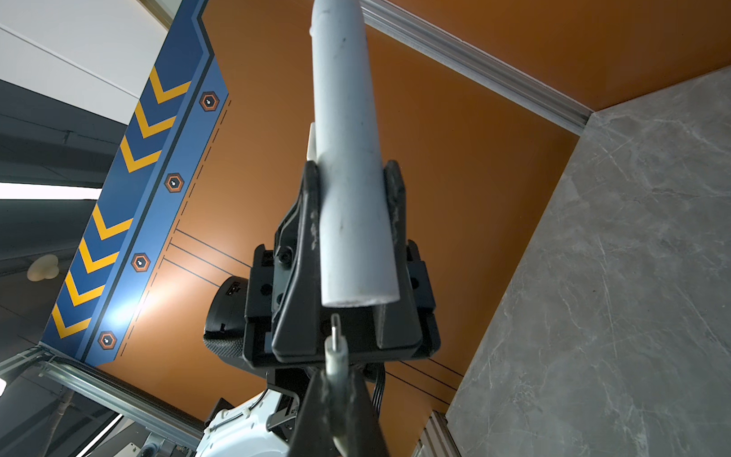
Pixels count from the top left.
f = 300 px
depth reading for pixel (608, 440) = 40.7 cm
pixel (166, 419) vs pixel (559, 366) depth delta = 17.4 cm
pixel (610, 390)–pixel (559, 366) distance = 8.2 cm
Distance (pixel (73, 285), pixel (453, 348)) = 91.8 cm
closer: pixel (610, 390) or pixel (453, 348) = pixel (610, 390)
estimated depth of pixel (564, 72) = 64.0 cm
